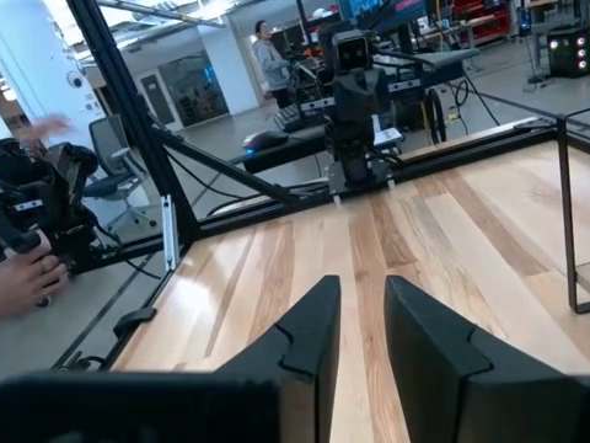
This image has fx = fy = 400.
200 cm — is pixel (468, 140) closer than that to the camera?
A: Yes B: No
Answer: A
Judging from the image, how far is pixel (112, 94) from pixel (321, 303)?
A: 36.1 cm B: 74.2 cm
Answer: B
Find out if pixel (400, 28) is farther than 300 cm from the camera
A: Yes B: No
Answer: B
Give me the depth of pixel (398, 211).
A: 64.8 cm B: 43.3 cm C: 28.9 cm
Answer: A
